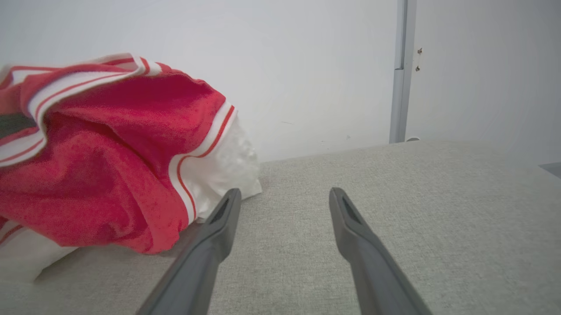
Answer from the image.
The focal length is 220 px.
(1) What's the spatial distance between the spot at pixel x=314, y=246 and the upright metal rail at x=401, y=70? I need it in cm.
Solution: 51.4 cm.
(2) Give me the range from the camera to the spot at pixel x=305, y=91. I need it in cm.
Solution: 50.2 cm.
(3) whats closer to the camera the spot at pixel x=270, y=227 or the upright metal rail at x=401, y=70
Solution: The spot at pixel x=270, y=227.
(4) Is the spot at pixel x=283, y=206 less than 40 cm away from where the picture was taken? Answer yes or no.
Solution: Yes.
